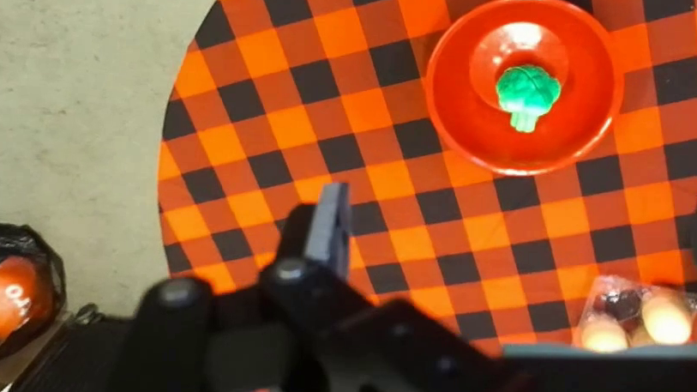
Q: If someone looks at a mirrored copy of this photo, which side, left or right, should they search for the broccoli?
A: left
Q: Would the gripper need to open less wide for the broccoli than for the bowl at 580,135?
A: yes
Q: Which would need a bigger patch of clear table to be put down, the bowl at 580,135 or the broccoli?
A: the bowl
Q: If the photo were mistakenly rotated 180 degrees and then flipped top-to-bottom, which side of centre would the broccoli be on, left or right?
A: left
